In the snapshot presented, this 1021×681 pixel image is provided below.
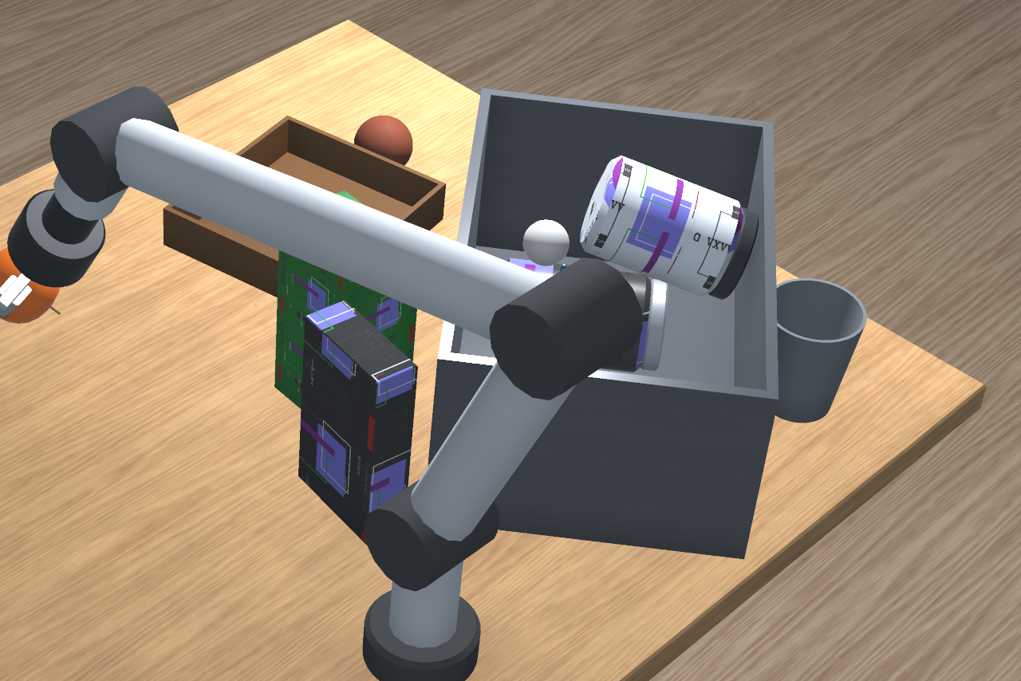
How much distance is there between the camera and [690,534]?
1.833m

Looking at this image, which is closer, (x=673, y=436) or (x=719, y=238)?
(x=673, y=436)

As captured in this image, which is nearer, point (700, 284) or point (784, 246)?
point (700, 284)

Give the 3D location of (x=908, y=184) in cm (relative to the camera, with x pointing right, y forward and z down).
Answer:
(60.1, 347.1, -23.6)

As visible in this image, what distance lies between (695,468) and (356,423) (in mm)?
266

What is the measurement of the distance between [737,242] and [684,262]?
48mm

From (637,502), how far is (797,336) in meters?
0.213

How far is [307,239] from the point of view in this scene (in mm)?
1568

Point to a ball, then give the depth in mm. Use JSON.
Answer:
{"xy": [386, 138], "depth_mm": 2173}

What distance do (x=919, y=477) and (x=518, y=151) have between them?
3.576 feet

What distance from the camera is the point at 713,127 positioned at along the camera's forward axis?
203.1cm

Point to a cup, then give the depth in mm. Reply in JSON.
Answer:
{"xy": [814, 344], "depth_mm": 1911}

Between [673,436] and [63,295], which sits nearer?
[673,436]

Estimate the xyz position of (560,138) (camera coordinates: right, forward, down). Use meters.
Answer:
(0.044, 2.050, -0.180)

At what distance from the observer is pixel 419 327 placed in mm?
2037

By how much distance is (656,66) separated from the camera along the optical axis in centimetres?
366.6

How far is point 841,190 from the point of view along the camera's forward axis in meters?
3.444

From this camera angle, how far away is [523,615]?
5.824 ft

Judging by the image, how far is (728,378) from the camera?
79.35 inches
